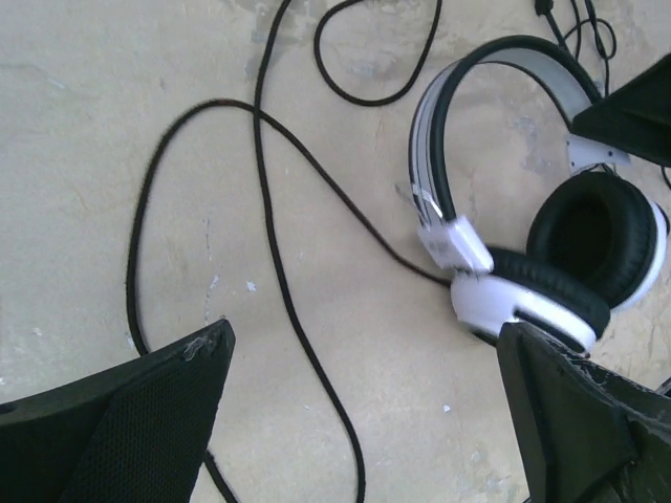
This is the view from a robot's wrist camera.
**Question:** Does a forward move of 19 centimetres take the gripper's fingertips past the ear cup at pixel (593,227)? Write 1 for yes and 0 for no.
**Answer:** 1

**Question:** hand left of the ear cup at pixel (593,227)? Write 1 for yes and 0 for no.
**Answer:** 1

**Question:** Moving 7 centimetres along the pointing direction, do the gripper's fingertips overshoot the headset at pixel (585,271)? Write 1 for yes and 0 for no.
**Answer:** 0

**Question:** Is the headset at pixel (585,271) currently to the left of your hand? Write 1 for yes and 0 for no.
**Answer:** 0

